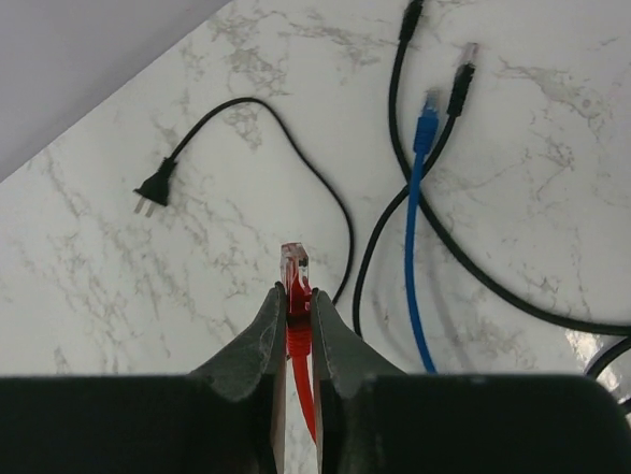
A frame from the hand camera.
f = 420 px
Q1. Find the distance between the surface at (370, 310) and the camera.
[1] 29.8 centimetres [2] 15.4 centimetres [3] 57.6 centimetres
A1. [1] 29.8 centimetres

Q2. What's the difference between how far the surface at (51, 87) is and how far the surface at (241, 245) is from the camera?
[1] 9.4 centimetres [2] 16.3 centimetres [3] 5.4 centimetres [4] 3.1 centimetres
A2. [3] 5.4 centimetres

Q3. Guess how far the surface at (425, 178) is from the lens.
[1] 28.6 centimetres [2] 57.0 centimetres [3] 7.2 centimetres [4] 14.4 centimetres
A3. [1] 28.6 centimetres

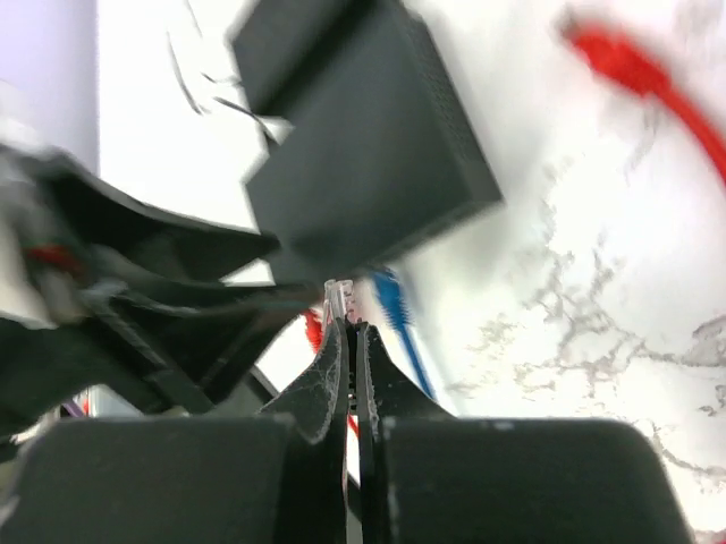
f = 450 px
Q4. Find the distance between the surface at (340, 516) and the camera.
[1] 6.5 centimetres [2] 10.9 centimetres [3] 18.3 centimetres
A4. [1] 6.5 centimetres

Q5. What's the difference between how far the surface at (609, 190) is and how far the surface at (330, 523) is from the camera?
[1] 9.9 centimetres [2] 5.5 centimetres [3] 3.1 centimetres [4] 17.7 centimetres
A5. [1] 9.9 centimetres

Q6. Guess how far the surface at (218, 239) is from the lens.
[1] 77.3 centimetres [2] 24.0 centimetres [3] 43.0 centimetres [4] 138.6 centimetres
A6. [2] 24.0 centimetres

